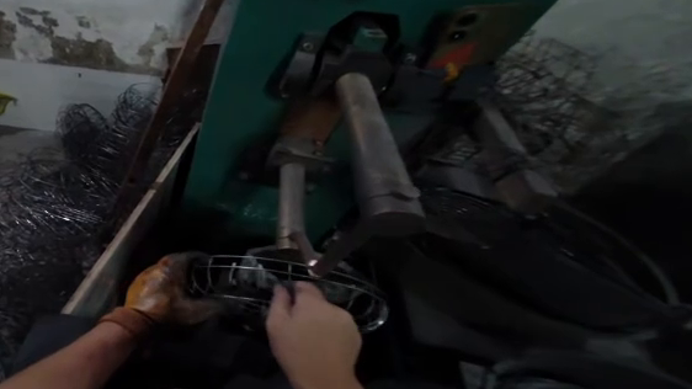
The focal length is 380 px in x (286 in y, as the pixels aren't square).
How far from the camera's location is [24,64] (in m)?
1.080

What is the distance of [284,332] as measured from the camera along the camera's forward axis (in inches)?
14.66

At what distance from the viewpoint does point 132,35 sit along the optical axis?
3.543 ft

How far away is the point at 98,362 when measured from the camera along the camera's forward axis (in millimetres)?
323

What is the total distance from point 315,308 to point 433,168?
34.6cm

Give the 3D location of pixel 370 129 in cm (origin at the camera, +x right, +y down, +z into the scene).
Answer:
(2.2, -8.6, 44.1)

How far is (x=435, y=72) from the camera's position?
0.632 m

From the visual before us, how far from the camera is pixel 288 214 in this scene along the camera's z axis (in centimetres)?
61.4

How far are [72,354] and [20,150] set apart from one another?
1.301 metres

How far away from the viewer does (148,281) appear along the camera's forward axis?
44.1 cm

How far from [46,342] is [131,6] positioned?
122.7 centimetres

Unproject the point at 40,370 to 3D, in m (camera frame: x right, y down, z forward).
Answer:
(-0.250, 0.221, 0.284)

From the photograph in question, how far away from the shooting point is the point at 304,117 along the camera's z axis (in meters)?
0.710

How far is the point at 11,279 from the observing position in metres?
0.726

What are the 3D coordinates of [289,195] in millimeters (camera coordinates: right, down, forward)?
(-78, 3, 645)

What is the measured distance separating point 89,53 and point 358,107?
3.840 feet
